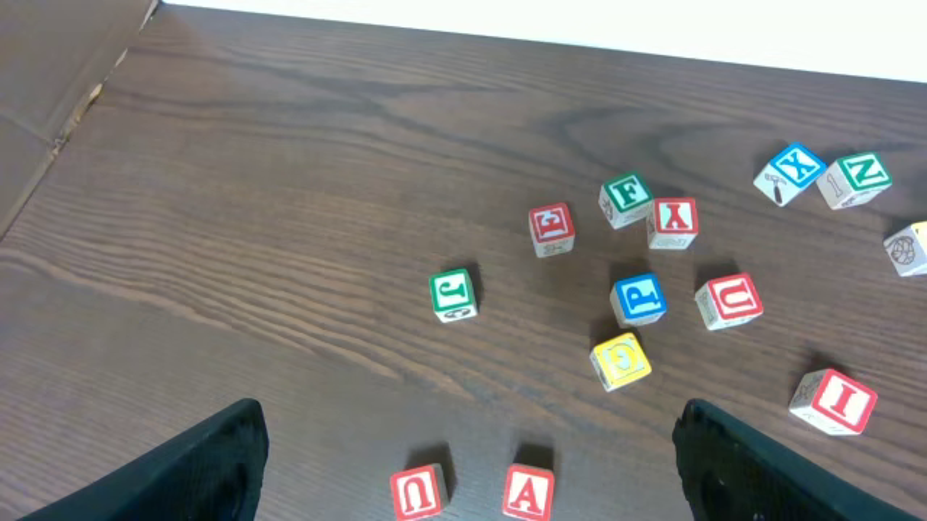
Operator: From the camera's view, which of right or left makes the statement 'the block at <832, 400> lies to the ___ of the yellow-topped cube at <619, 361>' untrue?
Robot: left
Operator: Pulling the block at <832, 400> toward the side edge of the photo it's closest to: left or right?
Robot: right
